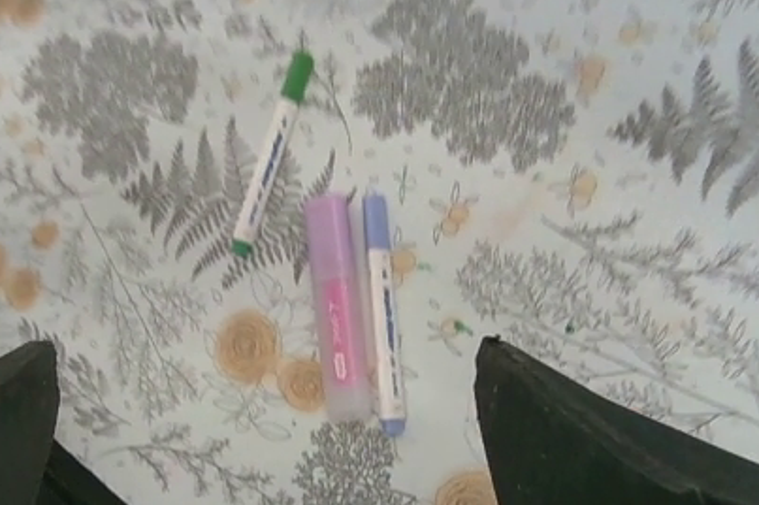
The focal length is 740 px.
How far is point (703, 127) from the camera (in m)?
0.334
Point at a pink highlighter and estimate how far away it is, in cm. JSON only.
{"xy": [330, 236], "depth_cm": 38.5}
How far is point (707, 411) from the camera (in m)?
0.310
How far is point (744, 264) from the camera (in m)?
0.315
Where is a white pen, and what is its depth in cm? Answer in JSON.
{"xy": [300, 72], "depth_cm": 42.9}
